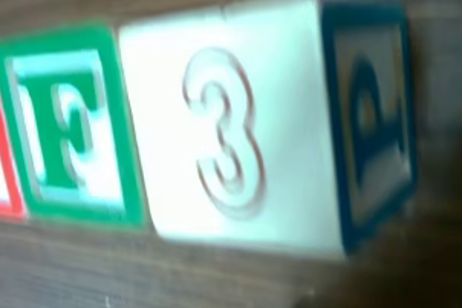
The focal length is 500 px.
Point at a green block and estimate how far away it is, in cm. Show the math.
Position in the image: (57, 65)
Endpoints: (50, 31), (88, 220)
Size in pixels = √((88 - 50)² + (220 - 31)²) = 193 px
Real size ≈ 2.9 cm
Distance from the camera = focal length · real size / size in pixels = 500 · 2.9 / 193 = 7.5 cm
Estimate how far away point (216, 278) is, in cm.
11.0
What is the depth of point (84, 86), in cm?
7.0
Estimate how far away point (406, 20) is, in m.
0.07
